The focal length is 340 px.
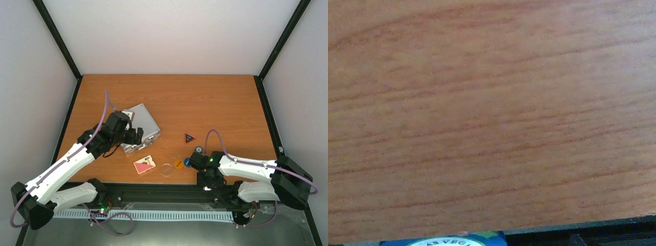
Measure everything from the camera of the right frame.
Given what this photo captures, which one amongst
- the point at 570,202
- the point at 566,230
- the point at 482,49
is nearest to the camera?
the point at 482,49

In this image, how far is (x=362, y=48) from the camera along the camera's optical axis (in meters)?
0.06

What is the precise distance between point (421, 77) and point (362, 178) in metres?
0.03

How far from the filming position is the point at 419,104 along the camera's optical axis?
6.5 centimetres

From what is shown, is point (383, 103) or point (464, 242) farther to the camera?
point (464, 242)

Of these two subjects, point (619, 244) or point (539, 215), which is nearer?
point (539, 215)

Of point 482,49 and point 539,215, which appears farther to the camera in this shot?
point 539,215

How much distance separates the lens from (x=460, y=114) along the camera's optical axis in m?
0.07

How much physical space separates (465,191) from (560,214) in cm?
2.5

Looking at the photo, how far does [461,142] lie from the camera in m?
0.07

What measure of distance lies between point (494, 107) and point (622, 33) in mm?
27

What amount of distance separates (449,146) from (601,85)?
33 millimetres

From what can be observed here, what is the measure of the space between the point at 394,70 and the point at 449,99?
0.01 m

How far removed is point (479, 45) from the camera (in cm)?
6.2

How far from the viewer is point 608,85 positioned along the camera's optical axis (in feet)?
0.23

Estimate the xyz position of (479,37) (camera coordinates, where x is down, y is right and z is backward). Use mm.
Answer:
(-15, -2, -61)

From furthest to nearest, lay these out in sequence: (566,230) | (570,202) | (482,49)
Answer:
(566,230) > (570,202) > (482,49)

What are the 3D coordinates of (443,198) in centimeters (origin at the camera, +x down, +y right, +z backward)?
(1.8, -1.1, -7.8)

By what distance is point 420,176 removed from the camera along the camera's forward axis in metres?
0.07

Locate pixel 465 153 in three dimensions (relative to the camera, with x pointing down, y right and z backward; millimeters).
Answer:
(7, -6, -72)

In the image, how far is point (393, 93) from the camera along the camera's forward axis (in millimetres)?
63

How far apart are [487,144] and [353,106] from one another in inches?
1.12

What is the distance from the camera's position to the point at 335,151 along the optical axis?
6.7 centimetres
